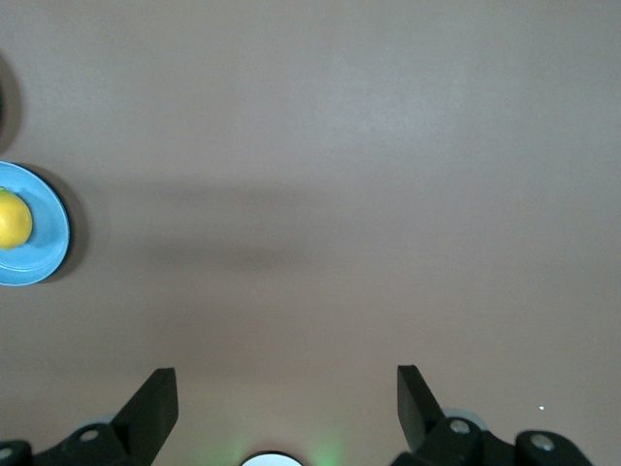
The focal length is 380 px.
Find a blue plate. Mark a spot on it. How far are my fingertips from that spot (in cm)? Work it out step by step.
Where the fingertips would meet: pixel (288, 371), depth: about 16.4 cm
Blue plate: pixel (33, 261), depth: about 60.6 cm
Forward = object depth - fingertip depth = 60.6 - 16.4 = 44.2 cm
Right of the fingertips: about -44.5 cm
Down from the fingertips: about -1.6 cm
Total distance = sqrt(forward^2 + right^2 + down^2) = sqrt(44.2^2 + (-44.5)^2 + (-1.6)^2) = 62.7 cm
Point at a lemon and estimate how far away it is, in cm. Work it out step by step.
Pixel: (16, 217)
Edges: (16, 195), (16, 247)
Span in the image = 247 - 195 = 52 px
Real span: about 7.8 cm
Depth = focal length * real span / span in the image = 380 * 7.8 / 52 = 57.0 cm
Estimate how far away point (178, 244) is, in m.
0.599
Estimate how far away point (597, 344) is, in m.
0.619
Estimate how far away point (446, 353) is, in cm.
62.8
